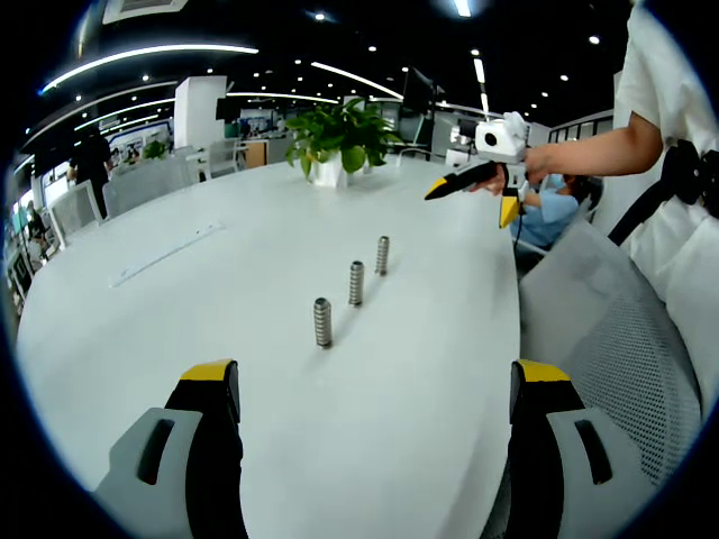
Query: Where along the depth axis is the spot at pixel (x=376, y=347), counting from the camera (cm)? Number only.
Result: 23.0
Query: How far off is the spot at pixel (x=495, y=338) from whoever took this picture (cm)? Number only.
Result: 24.5
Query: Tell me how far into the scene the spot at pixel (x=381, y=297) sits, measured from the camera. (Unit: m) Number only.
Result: 0.300
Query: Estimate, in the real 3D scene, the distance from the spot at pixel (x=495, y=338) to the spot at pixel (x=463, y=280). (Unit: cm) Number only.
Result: 12.1
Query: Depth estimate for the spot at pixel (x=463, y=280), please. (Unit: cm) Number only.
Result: 34.8
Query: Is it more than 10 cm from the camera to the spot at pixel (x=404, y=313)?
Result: yes
